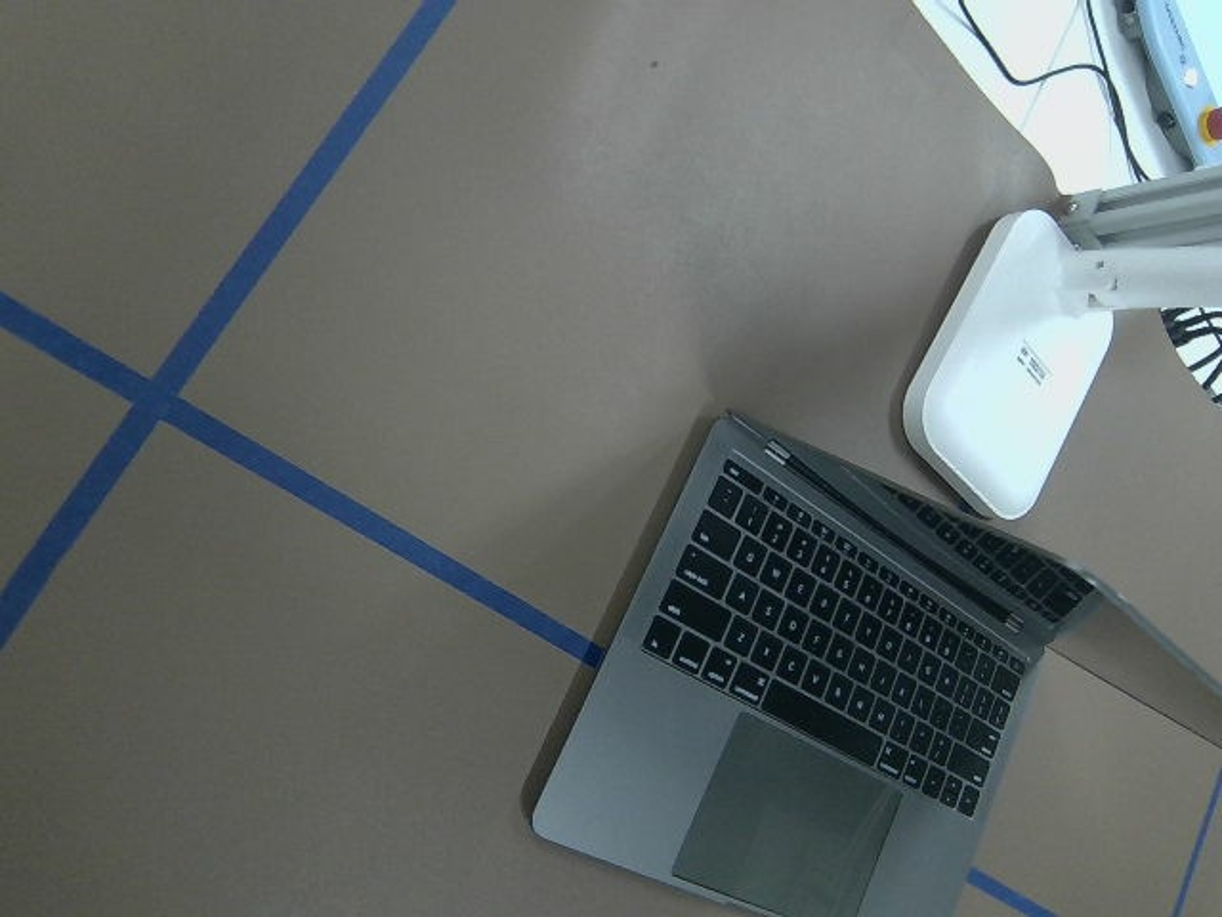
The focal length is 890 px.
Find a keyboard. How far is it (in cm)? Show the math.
Position in the image: (783, 612)
Opposite edges: (801, 731), (887, 564)
Apparent size = √((887 − 801)² + (731 − 564)²) = 188 px
Real size ≈ 10.3 cm
Distance = focal length × real size ÷ apparent size = 890 × 10.3 ÷ 188 = 48.8 cm
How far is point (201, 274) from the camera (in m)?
0.317
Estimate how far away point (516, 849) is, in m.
0.391
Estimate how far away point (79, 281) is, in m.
0.298
